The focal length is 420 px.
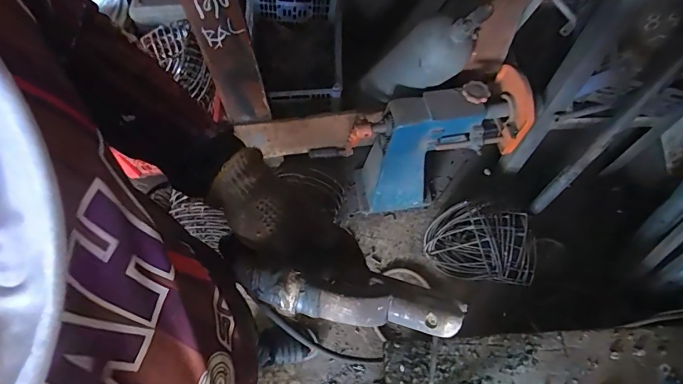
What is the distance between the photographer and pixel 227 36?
3.078ft

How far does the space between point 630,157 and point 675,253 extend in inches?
17.39

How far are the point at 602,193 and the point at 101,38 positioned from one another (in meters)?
1.541

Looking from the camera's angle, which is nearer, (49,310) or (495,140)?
(49,310)

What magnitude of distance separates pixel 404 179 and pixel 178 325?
105.4cm

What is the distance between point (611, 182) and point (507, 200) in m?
0.385

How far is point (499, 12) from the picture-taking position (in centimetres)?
98.3

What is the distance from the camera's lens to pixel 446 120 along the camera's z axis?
3.372ft

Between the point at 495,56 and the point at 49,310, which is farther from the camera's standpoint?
the point at 495,56

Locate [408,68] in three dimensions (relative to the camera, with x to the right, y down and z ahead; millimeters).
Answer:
(161, -297, 1014)

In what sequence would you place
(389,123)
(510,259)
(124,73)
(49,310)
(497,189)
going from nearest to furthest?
1. (49,310)
2. (124,73)
3. (389,123)
4. (510,259)
5. (497,189)

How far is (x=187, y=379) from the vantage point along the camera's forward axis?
254 mm

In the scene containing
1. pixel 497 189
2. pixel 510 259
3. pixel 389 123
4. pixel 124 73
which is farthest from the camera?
pixel 497 189

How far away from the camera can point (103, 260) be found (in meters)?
0.217

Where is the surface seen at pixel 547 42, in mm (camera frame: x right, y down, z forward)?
(613, -447, 1252)

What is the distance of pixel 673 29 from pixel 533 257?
2.226 feet

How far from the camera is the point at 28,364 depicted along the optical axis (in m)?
0.129

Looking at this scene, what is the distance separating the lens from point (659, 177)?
4.241 feet

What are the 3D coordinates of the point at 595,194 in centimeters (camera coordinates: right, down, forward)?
(87.3, 0.9, 144.3)

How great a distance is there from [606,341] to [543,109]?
2.899 feet

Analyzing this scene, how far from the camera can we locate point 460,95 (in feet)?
3.389

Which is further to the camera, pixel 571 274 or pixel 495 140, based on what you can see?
pixel 571 274

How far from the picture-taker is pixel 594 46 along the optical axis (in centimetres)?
97.3
